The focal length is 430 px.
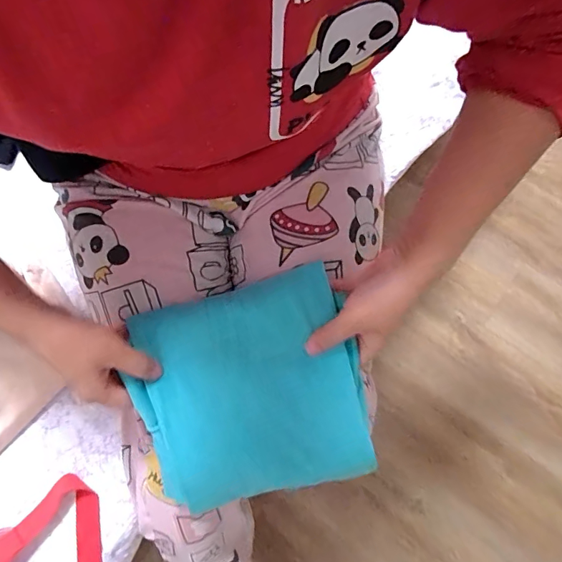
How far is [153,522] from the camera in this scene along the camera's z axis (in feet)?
1.566

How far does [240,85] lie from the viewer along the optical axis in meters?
0.269

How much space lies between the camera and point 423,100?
1.889ft

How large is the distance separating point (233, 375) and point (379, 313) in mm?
135

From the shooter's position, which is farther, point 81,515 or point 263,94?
point 81,515

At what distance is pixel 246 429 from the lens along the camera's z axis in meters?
0.372

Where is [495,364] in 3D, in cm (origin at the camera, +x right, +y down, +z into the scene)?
(43.9, 17.2, 92.0)

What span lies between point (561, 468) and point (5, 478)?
97.3 cm

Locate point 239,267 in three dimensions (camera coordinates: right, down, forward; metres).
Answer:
(-0.045, -0.015, 0.456)

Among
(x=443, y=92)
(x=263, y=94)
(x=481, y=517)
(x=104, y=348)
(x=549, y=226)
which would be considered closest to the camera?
(x=263, y=94)

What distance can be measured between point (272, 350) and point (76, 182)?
272 millimetres

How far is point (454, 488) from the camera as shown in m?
0.874

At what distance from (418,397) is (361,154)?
24.15 inches

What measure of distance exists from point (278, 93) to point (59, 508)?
491mm

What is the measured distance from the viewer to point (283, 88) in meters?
0.266

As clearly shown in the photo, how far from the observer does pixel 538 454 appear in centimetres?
89.7

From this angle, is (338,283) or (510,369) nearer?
(338,283)

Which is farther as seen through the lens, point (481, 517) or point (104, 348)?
point (481, 517)

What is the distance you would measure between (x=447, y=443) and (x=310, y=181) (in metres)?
0.692

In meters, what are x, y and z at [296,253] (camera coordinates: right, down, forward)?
(0.015, -0.028, 0.424)

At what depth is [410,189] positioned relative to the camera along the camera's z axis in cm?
98.9

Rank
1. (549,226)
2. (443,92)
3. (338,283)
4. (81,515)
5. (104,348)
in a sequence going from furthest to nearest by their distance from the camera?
(549,226) > (443,92) > (81,515) > (338,283) > (104,348)

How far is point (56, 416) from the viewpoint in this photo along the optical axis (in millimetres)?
505
